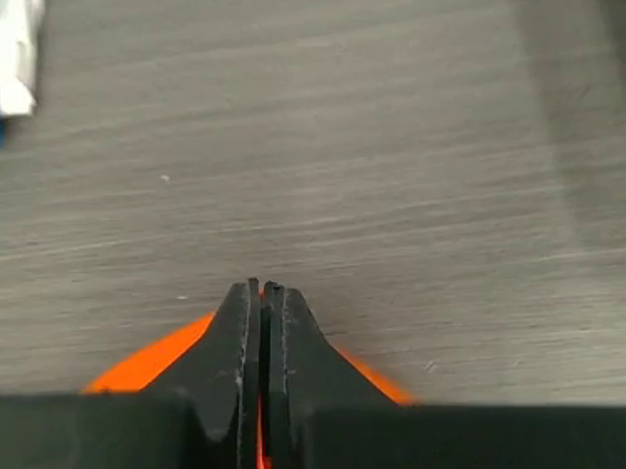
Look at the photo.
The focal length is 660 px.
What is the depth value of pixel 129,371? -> Around 31.3 cm.
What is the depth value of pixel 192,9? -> Around 35.4 cm.
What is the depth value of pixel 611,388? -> Around 29.2 cm.
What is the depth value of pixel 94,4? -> Around 36.4 cm.
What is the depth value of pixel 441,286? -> Around 31.0 cm.
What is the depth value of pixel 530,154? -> Around 31.5 cm.
